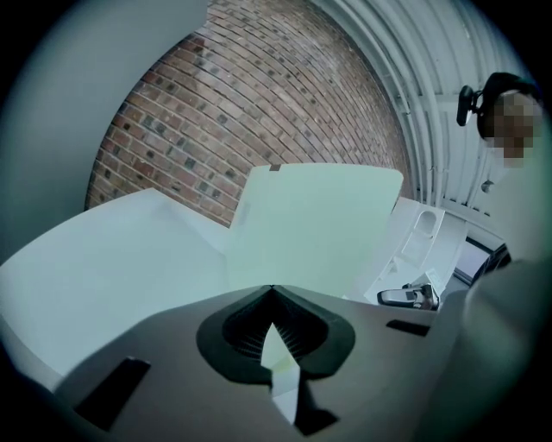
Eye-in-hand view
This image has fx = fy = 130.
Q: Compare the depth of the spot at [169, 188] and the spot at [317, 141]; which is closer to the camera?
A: spot at [169, 188]
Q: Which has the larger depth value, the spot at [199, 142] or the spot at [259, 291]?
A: spot at [199, 142]
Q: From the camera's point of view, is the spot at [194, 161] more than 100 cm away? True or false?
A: False.
